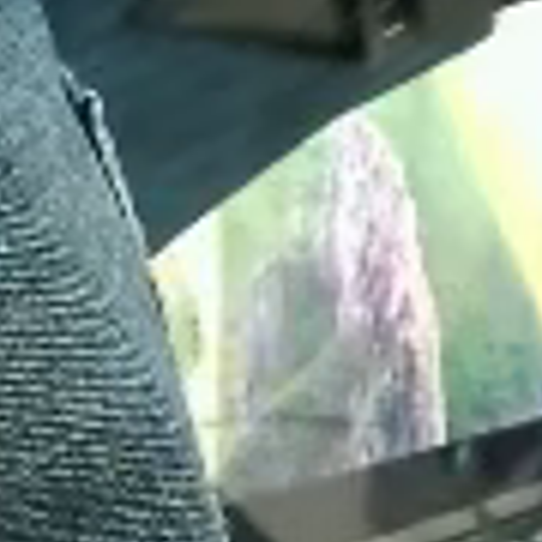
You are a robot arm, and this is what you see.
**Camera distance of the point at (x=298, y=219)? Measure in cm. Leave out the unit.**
62

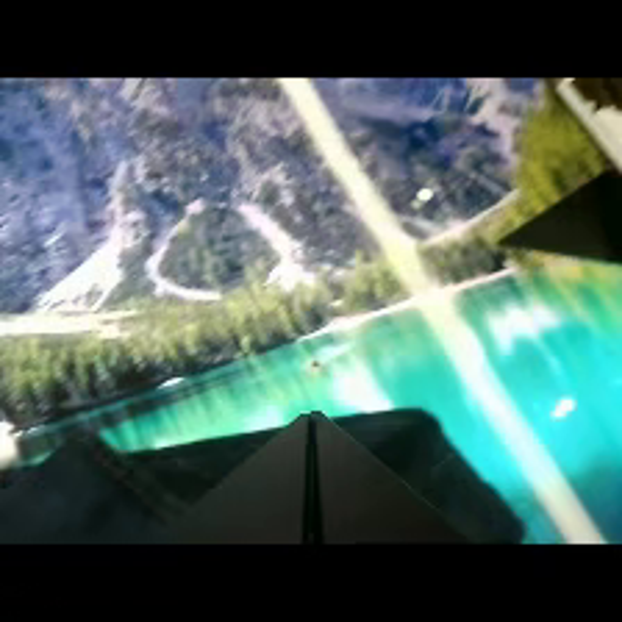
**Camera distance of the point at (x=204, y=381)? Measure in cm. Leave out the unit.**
61

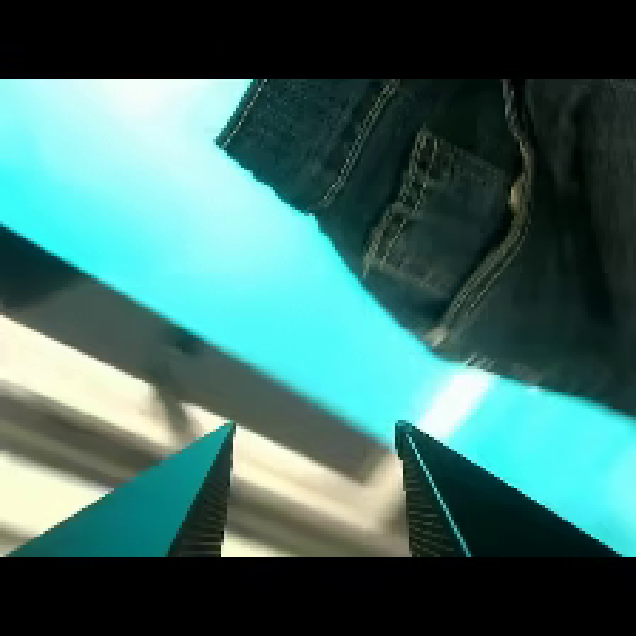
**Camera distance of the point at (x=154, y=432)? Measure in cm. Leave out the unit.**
25

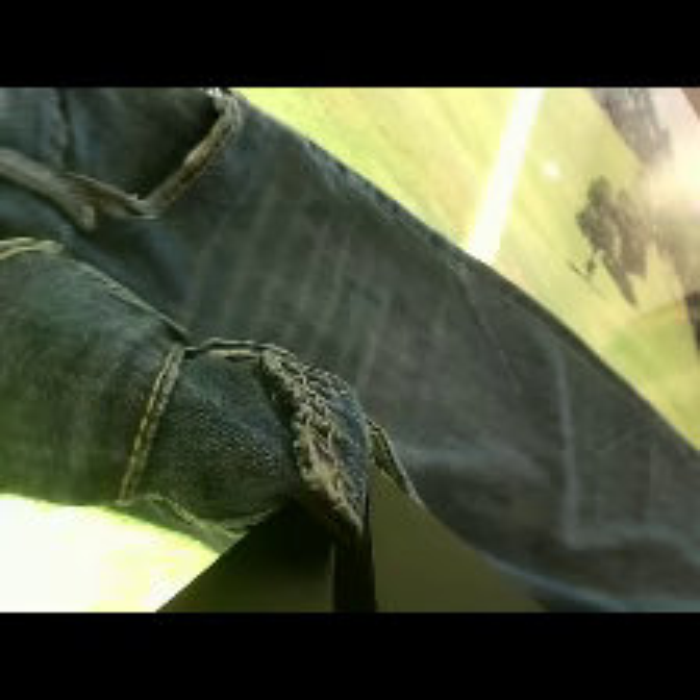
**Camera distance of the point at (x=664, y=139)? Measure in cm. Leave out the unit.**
79

